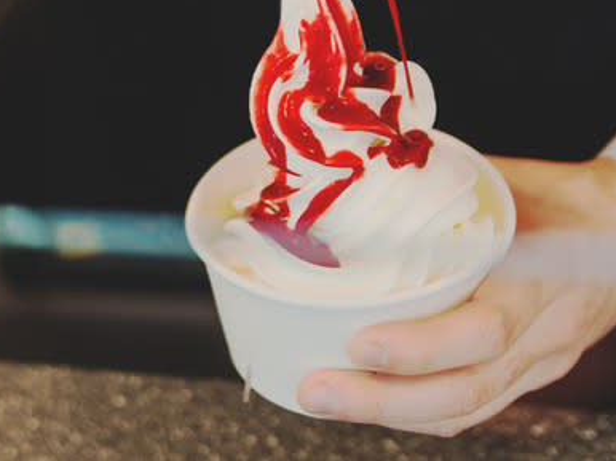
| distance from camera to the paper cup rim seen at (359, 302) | 16.7 inches |
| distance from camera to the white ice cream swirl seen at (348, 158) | 18.2 inches |
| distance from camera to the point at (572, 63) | 24.1 inches |
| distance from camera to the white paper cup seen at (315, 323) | 17.0 inches |
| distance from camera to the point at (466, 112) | 24.1 inches |
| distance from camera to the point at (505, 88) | 24.1 inches |
